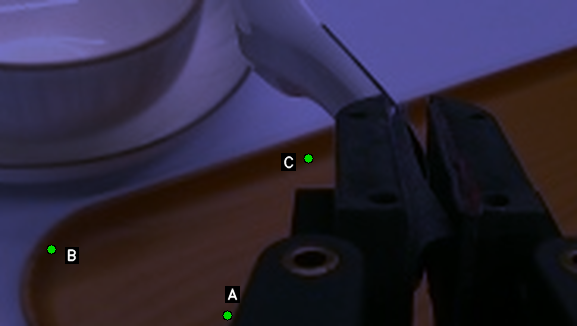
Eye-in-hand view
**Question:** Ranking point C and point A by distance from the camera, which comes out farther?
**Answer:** Point C, I'd say.

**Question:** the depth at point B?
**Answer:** About 23.6 cm from the camera.

